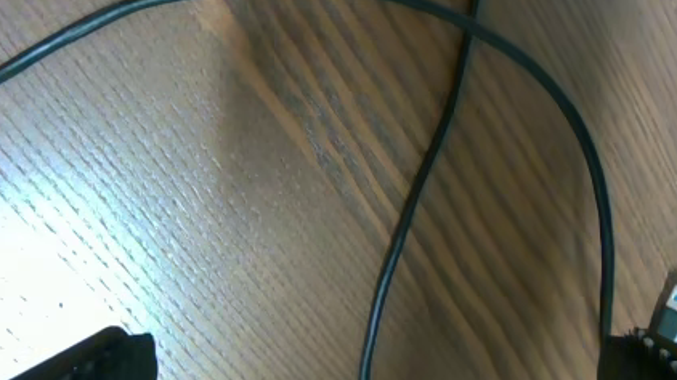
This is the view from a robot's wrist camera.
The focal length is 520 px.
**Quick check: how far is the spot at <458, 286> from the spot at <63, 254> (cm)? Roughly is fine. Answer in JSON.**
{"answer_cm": 15}

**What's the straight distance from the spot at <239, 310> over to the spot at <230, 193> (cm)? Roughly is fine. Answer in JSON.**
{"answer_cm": 5}

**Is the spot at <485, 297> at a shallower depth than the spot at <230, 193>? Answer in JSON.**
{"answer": false}

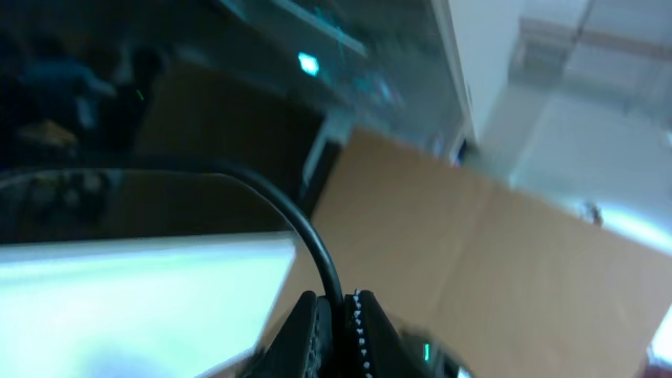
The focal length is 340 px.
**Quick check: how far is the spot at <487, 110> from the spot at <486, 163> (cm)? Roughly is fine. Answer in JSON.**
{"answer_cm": 48}

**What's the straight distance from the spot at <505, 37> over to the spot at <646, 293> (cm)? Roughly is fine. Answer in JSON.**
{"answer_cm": 210}

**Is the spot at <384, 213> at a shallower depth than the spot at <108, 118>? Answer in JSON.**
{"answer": true}

